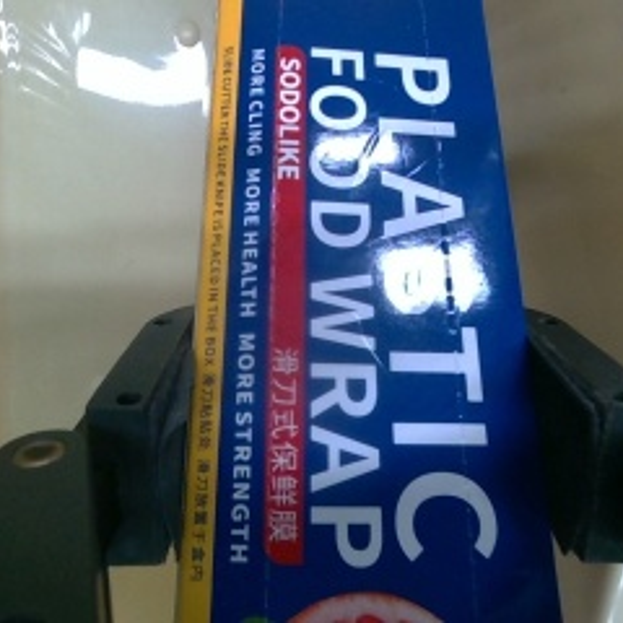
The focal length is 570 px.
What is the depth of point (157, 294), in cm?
21.9
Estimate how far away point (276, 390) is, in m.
0.08
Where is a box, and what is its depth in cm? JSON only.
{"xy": [367, 507], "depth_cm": 8.0}
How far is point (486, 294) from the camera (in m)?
0.09
